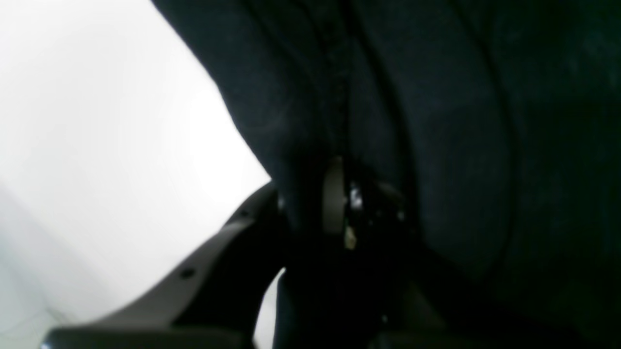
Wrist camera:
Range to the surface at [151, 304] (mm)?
52 mm
